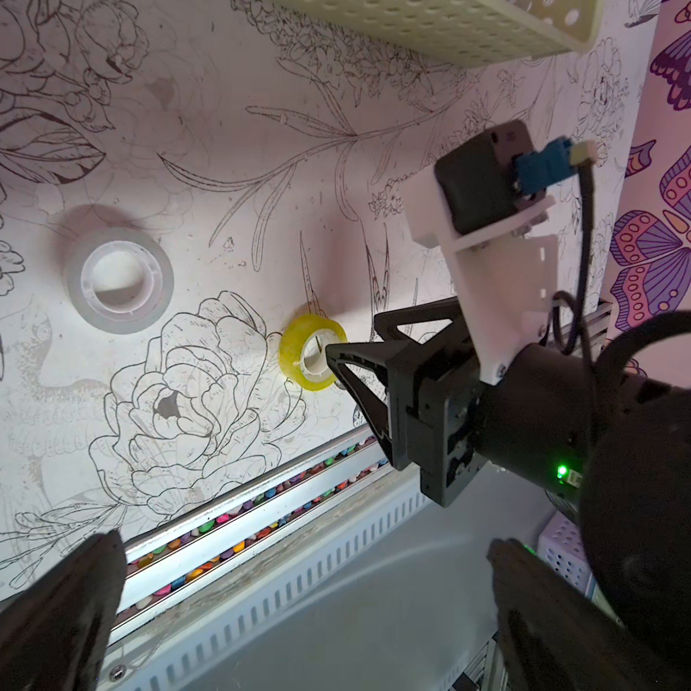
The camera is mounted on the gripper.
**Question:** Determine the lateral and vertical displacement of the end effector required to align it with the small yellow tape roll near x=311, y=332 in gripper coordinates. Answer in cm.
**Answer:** 0.4 right; 2.4 down

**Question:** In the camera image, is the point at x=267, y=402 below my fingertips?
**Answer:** no

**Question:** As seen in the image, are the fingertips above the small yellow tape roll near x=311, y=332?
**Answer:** no

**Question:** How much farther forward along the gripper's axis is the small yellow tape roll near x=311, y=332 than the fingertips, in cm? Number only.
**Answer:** 16.8

